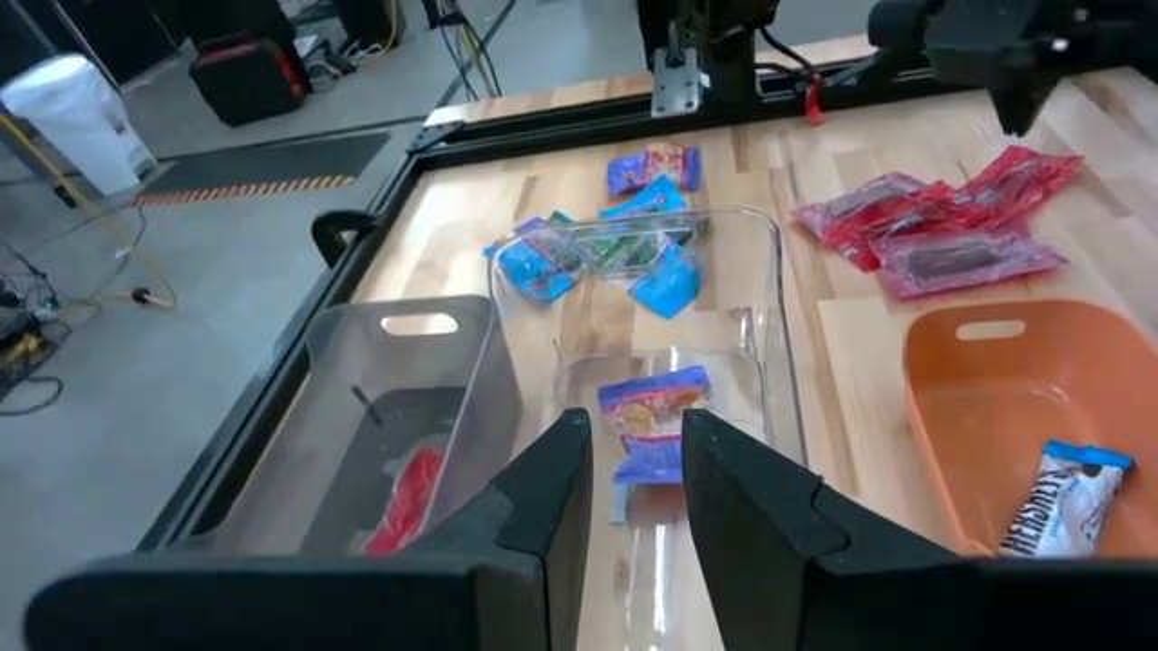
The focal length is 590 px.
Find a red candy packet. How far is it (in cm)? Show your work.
Pixel: (934, 263)
Edge pixels: (882, 271), (1041, 242)
Apparent size = sqrt((1041 - 882)**2 + (271 - 242)**2) = 162 px
Physical size ~ 10.6 cm
Depth = focal length * physical size / apparent size = 590 * 10.6 / 162 = 38.6 cm
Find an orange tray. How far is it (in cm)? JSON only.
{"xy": [1032, 371], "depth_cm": 32.3}
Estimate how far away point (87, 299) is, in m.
2.604
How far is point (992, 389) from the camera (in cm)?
33.1
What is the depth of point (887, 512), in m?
0.303
